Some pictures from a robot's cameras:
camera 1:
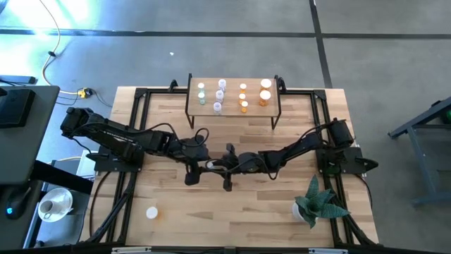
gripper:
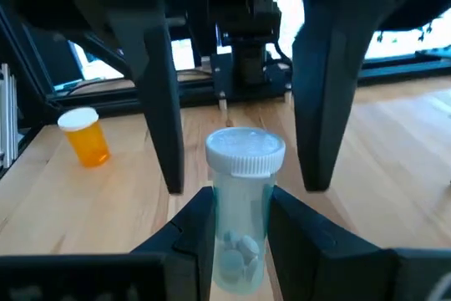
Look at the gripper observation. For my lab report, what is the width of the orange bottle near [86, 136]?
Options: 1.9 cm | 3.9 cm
3.9 cm

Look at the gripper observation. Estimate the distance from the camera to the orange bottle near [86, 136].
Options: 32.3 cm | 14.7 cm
32.3 cm

